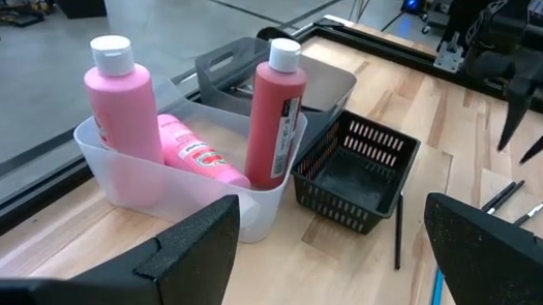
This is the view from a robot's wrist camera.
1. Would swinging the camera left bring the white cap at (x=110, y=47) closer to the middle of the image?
Yes.
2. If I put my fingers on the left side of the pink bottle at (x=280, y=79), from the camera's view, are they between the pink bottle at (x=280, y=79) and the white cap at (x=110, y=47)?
Yes.
